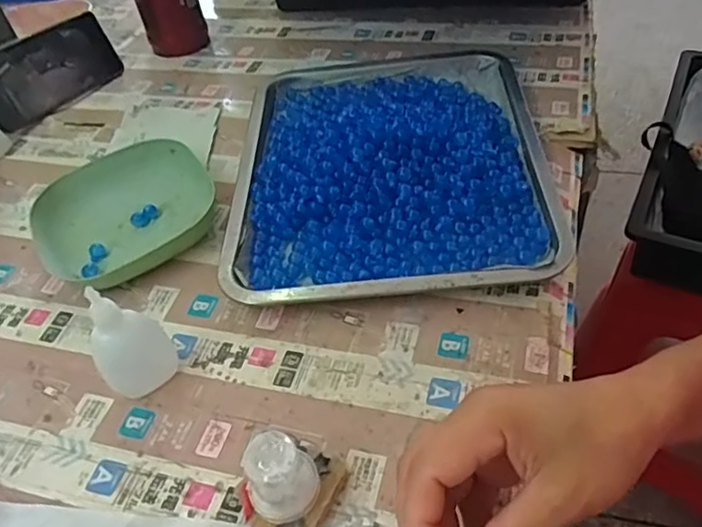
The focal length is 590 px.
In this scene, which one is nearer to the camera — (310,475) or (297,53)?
(310,475)

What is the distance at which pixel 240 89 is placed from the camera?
2.133 ft

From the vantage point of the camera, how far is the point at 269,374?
405mm

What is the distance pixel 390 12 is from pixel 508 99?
0.279 m

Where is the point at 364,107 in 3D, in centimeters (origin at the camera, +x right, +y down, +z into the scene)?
(1.2, -13.9, 51.6)

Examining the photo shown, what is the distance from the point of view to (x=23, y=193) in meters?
0.578

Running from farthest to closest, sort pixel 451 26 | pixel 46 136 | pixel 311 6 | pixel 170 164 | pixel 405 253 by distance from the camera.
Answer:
pixel 311 6 > pixel 451 26 > pixel 46 136 > pixel 170 164 > pixel 405 253

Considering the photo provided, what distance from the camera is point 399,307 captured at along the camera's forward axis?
0.423 meters

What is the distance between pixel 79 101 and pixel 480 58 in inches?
17.65

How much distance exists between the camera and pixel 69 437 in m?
0.396

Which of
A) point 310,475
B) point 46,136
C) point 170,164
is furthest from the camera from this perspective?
point 46,136

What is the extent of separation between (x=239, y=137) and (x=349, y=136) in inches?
5.70

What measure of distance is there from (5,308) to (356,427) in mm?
303

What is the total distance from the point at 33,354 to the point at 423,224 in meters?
0.304

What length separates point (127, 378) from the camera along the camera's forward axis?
15.38 inches

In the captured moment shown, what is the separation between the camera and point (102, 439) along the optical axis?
391mm

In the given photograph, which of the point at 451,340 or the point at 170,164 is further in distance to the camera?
the point at 170,164

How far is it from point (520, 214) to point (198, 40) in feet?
1.628

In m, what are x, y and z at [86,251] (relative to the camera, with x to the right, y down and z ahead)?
(-0.219, -0.011, 0.498)

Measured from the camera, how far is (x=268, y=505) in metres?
0.321

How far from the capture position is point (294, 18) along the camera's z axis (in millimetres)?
767

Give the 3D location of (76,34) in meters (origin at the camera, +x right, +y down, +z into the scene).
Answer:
(-0.311, -0.261, 0.674)

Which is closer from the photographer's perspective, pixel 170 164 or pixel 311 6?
pixel 170 164
